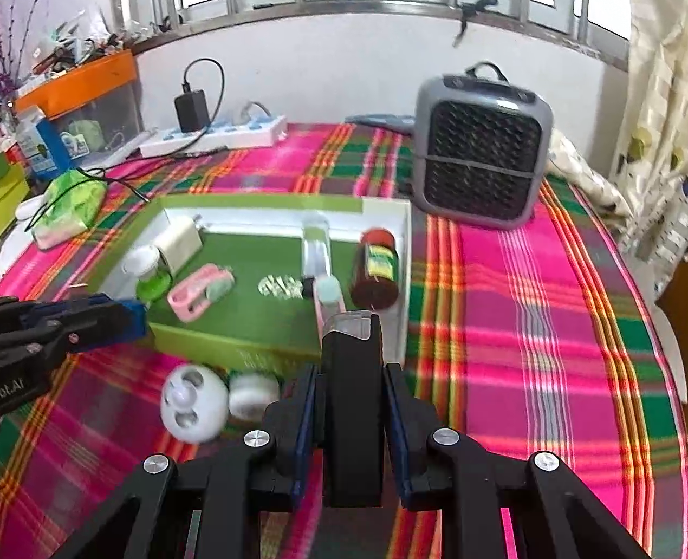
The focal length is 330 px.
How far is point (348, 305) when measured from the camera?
0.741ft

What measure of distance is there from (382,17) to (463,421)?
0.624 meters

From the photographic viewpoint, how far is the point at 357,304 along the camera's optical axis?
21.7cm

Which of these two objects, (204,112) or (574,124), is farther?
(574,124)

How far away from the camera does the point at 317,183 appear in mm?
340

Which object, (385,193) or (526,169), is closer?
(526,169)

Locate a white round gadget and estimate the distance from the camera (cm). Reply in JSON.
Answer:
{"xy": [194, 401], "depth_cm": 15.7}

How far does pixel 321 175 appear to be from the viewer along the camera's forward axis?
37.2 centimetres

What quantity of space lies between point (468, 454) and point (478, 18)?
2.178 feet

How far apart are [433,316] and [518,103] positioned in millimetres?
177

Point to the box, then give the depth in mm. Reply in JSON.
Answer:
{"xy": [261, 350], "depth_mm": 166}

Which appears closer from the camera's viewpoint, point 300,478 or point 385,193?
point 300,478

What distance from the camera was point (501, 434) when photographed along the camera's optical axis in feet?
0.510

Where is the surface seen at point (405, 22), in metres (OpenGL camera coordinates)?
(0.109, 0.463, -0.460)

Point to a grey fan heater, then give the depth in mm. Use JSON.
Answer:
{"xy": [481, 143], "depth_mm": 234}

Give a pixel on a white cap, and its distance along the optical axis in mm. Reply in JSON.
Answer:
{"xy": [254, 394], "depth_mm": 156}

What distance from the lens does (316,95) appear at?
1.897ft

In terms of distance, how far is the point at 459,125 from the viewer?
231mm

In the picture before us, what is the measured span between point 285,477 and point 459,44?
66.4 centimetres

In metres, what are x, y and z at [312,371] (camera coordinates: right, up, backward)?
(-0.011, -0.032, -0.112)

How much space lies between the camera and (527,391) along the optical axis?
17.3 cm
